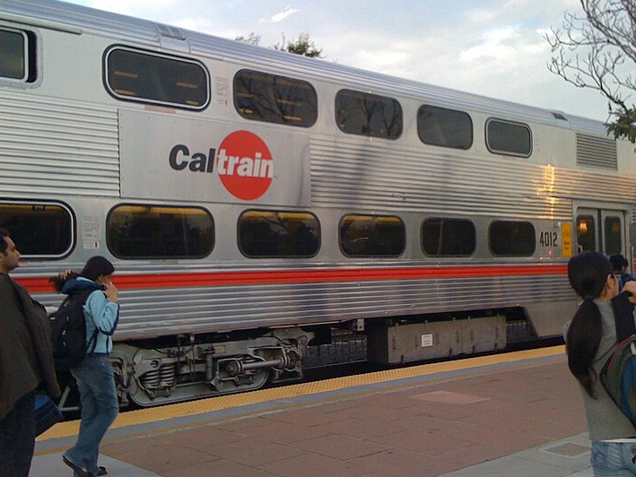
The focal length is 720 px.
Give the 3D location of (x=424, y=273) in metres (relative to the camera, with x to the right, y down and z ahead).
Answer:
(1.60, 0.53, 10.76)

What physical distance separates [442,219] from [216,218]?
4.07m

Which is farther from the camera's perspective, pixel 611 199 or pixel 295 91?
pixel 611 199

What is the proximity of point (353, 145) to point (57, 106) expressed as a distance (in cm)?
407

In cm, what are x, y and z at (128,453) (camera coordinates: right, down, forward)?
(-156, 177, 593)

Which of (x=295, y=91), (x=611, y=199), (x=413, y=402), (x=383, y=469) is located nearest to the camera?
(x=383, y=469)

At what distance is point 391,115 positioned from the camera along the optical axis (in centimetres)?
1052

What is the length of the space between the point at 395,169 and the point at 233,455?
18.6 feet

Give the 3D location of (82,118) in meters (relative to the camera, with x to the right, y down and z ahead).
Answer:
(-2.46, -1.25, 7.55)

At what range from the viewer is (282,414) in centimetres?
722

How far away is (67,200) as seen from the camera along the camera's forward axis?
7377 millimetres

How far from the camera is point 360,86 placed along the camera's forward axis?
1012 cm

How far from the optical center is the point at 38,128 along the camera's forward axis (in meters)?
7.25

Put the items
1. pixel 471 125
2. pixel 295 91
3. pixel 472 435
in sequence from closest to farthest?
1. pixel 472 435
2. pixel 295 91
3. pixel 471 125

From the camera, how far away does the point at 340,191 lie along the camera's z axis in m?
9.75

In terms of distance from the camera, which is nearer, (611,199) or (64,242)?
(64,242)

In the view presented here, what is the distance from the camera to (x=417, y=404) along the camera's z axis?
7.61 metres

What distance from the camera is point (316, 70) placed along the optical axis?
31.9 ft

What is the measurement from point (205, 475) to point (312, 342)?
519 centimetres

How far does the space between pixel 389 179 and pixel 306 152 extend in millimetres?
1550

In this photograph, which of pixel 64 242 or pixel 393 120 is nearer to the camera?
pixel 64 242

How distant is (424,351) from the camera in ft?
36.9

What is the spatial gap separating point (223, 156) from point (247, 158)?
12.9 inches
